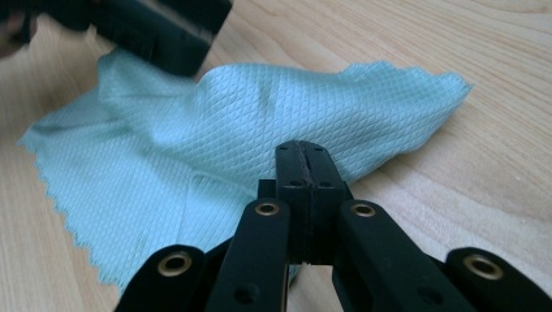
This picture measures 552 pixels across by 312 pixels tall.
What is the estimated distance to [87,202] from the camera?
151 mm

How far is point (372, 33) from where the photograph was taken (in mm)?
168

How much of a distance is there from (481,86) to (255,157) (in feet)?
0.389

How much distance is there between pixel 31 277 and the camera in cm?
13.7

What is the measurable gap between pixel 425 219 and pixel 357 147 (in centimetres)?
4.6

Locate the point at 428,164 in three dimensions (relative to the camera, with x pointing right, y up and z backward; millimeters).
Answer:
(67, -4, -123)

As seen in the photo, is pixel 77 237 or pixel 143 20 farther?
pixel 77 237

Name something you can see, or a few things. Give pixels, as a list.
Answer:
- teal cloth (227,142)

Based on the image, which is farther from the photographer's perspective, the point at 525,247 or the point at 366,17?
the point at 366,17

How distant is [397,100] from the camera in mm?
96

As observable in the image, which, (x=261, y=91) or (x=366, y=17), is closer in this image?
(x=261, y=91)

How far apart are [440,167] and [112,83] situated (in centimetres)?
15.7

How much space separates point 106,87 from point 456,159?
167mm

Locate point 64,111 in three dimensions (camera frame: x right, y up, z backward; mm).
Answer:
(-144, 31, -192)

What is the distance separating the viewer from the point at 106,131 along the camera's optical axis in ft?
0.570

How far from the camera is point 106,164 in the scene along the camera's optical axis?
16.1 cm

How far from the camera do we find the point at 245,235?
0.199ft

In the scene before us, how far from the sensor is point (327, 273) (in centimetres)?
11.1
